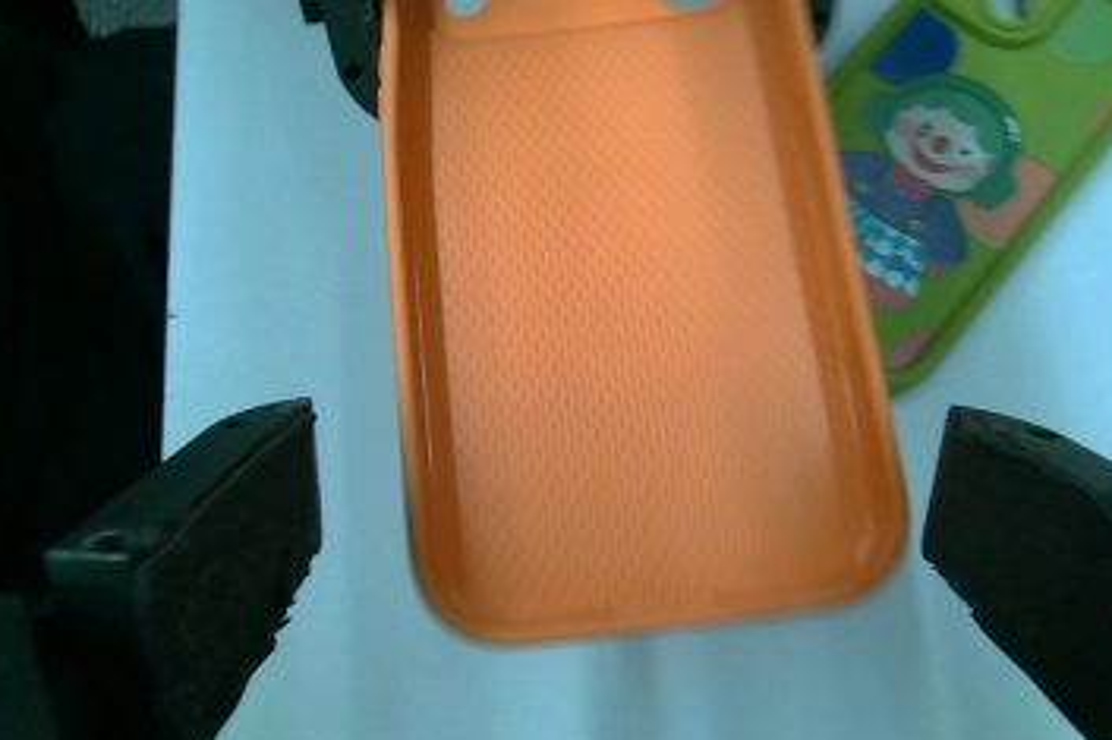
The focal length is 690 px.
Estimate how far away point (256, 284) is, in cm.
20.4
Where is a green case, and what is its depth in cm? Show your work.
Location: (987, 102)
Endpoints: (852, 56), (1051, 215)
Span in the image = √((1051 - 852)² + (215 - 56)²) = 255 px
Physical span ≈ 7.2 cm
Distance from the camera = focal length · physical span / span in the image = 690 · 7.2 / 255 = 19.5 cm
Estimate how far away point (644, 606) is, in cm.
10.3
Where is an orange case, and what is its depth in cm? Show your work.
Location: (653, 473)
Endpoints: (395, 326), (859, 284)
Span in the image = √((859 - 395)² + (326 - 284)²) = 466 px
Physical span ≈ 7.7 cm
Distance from the camera = focal length · physical span / span in the image = 690 · 7.7 / 466 = 11.4 cm
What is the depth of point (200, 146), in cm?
21.6
